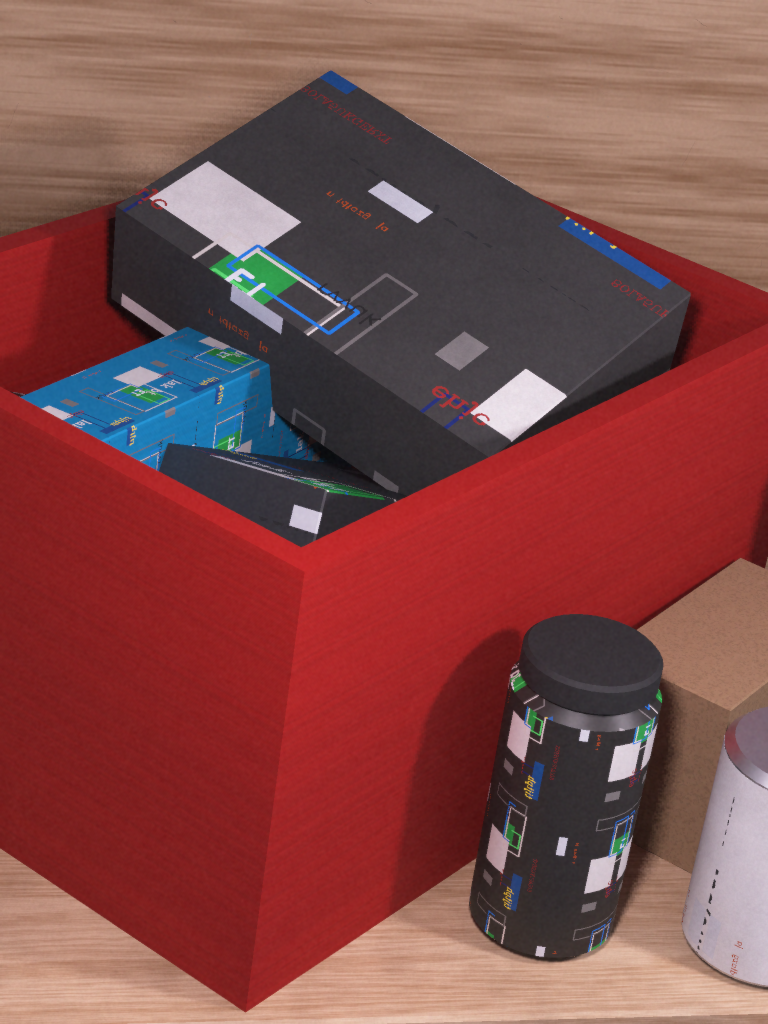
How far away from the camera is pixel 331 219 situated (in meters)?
1.20

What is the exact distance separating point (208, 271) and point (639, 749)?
30.2 cm

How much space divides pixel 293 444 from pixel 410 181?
14.1 cm

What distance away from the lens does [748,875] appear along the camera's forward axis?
3.619 feet

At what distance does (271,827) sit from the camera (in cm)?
102.4

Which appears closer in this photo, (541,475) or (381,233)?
(541,475)

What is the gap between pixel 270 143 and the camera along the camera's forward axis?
4.054 ft

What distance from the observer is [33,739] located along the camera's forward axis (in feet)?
3.63

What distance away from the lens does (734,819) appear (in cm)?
110.0

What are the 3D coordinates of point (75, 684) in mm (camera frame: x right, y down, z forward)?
(-132, 74, 1075)

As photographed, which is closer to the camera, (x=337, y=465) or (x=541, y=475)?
(x=541, y=475)

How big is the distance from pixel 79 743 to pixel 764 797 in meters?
0.30

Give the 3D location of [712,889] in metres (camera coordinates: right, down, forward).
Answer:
(0.147, 0.169, 1.122)

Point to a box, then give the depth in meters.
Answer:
(391, 286), 1.175 meters

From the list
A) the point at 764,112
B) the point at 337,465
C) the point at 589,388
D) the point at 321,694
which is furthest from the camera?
the point at 764,112

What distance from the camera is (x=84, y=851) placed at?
3.633 ft

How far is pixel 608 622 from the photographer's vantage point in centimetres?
110.3

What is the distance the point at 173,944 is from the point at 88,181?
65.5 cm
